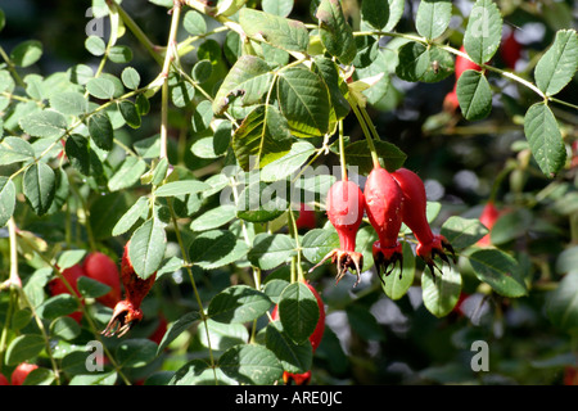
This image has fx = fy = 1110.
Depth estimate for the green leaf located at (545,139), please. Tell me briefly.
Approximately 16.3 inches.
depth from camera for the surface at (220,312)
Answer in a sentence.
That's 17.6 inches.
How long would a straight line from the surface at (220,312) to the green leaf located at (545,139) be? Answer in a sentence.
That's roughly 5.7 inches.
